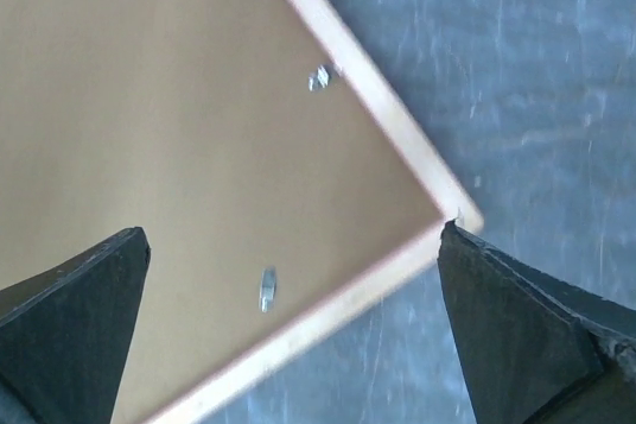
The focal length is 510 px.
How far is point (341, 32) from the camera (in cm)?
28.4
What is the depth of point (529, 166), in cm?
28.5
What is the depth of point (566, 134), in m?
0.283
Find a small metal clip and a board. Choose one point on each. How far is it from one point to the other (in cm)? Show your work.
Small metal clip: at (268, 279), depth ≈ 29.8 cm
Board: at (56, 97), depth ≈ 30.2 cm
Offset in the image plane ≈ 16.5 cm
Depth offset = 30.2 - 29.8 = 0.4 cm
Total distance = √(offset in the image plane² + depth offset²) = √(16.5² + 0.4²) = 16.5 cm
